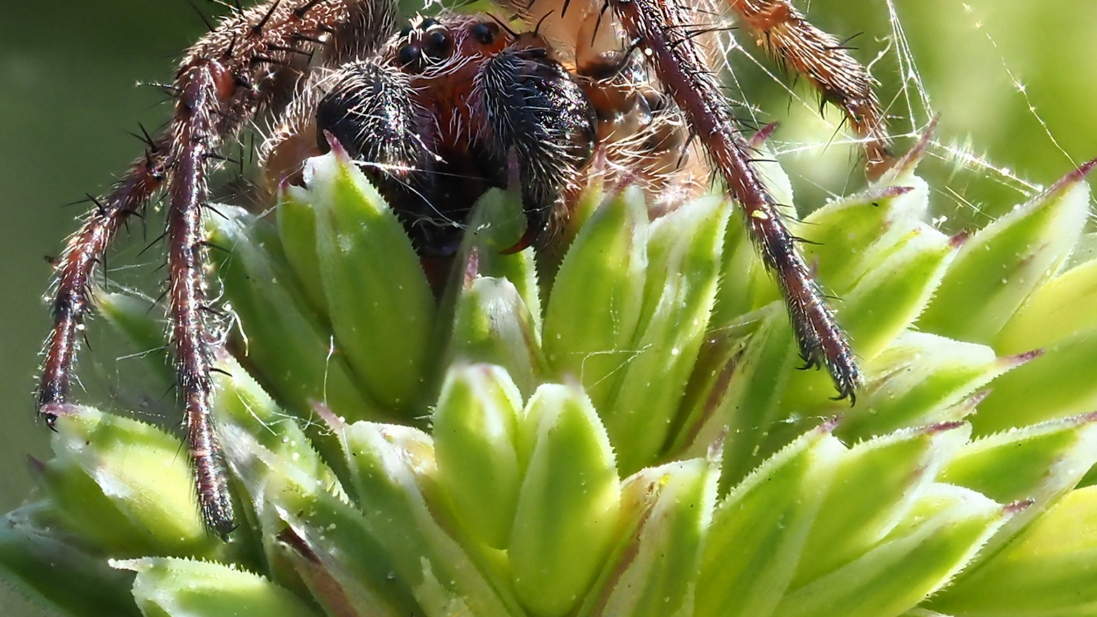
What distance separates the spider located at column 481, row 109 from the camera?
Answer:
0.7 in.
